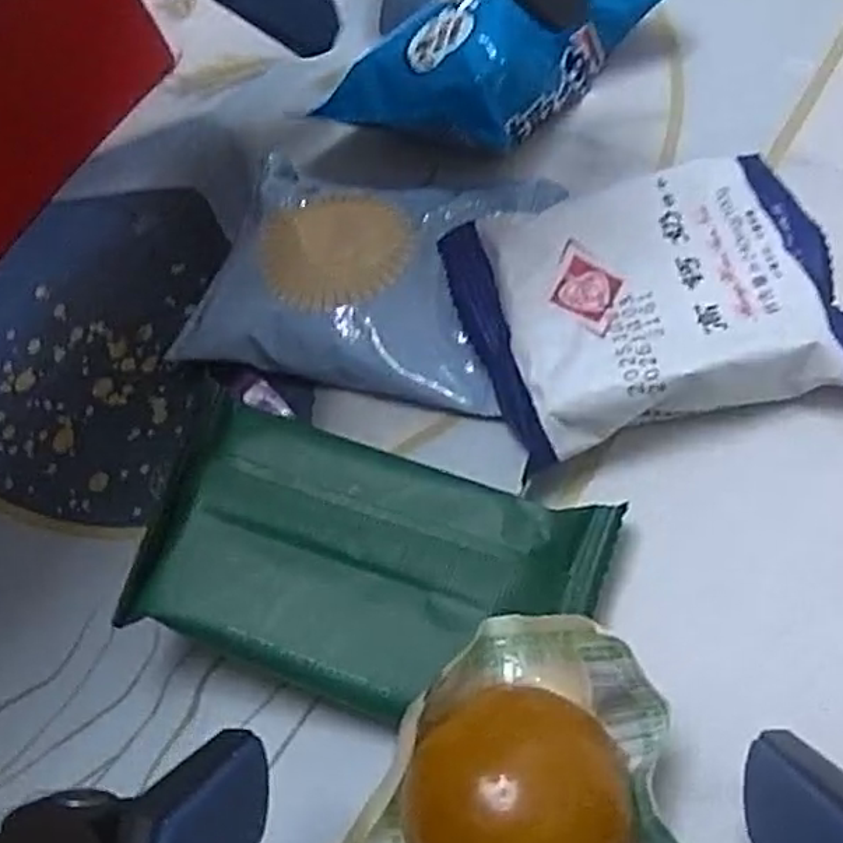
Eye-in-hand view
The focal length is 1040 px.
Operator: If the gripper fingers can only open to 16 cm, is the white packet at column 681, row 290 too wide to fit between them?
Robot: no
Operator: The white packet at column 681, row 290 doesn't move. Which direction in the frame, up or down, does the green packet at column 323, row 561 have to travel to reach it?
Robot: up
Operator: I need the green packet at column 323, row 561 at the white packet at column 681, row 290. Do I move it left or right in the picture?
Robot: right
